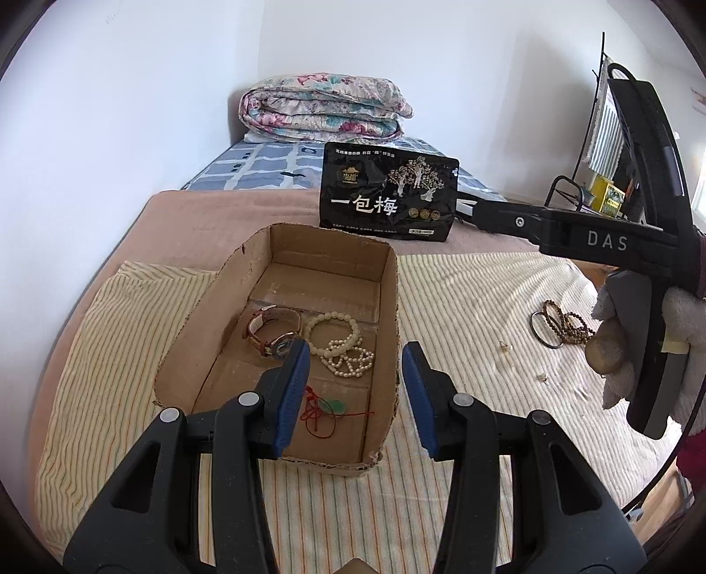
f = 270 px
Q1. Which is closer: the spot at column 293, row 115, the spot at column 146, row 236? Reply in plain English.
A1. The spot at column 146, row 236, it seems.

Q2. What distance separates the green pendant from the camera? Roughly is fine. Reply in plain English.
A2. It's about 9 in away.

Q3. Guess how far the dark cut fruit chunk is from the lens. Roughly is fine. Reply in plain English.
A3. I'd need a view that shows the dark cut fruit chunk, and this one doesn't.

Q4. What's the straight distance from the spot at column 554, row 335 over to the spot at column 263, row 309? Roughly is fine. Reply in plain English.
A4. They're about 16 in apart.

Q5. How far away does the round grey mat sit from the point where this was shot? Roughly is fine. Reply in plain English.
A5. I don't see a round grey mat.

